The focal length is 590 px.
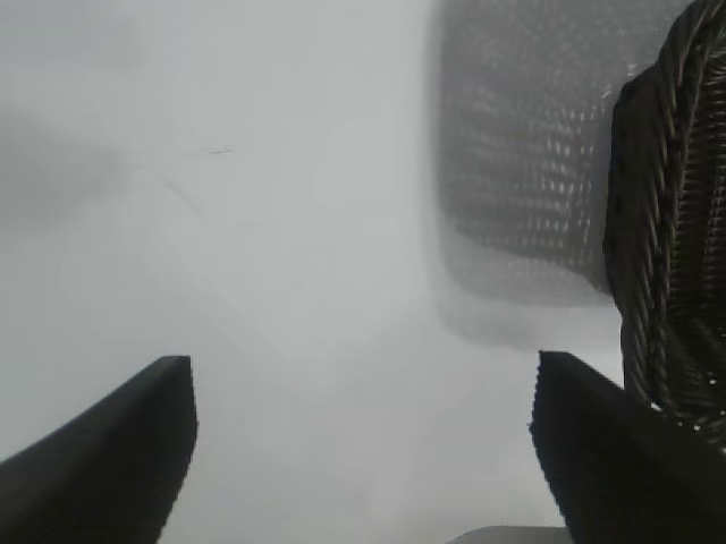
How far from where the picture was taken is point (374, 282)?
349mm

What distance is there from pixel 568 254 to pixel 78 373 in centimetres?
29.9

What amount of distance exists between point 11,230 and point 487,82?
11.07 inches

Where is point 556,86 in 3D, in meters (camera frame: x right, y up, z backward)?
(0.107, 0.098, -0.336)

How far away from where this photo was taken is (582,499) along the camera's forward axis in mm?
103

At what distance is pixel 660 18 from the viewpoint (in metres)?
0.333

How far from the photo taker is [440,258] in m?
0.349

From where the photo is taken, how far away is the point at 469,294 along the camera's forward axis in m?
0.353

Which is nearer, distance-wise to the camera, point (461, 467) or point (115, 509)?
point (115, 509)

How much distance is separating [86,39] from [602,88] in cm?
28.7

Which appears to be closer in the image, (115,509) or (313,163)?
(115,509)

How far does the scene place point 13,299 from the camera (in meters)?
0.338

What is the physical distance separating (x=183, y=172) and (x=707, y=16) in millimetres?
264

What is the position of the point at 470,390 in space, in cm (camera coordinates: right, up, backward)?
(6.2, -8.2, -36.2)

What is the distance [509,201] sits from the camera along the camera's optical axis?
13.60 inches

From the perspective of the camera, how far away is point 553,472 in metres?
0.115

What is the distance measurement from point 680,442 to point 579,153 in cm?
28.2

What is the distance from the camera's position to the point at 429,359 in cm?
35.8

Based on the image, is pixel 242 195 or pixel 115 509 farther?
pixel 242 195

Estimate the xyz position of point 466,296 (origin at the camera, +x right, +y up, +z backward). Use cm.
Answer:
(5.9, -2.4, -35.3)

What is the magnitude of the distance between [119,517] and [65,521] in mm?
18
